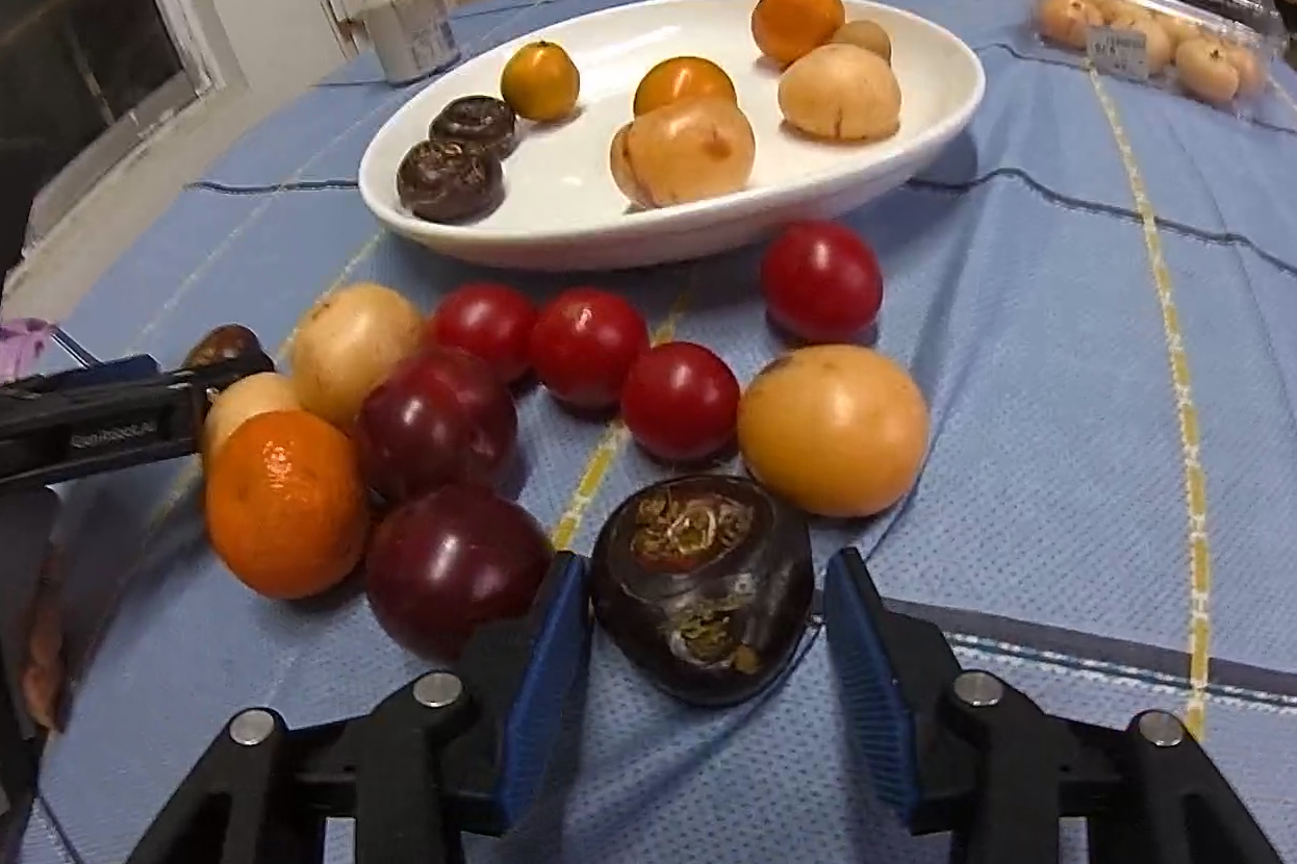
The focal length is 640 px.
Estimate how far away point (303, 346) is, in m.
0.156
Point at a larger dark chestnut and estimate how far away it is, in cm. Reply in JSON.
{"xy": [703, 578], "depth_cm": 11.0}
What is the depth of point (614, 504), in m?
0.149
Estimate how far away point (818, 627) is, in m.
0.122
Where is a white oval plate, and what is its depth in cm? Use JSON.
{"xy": [547, 164], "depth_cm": 24.7}
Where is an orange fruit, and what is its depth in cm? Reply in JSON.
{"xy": [286, 512], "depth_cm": 11.9}
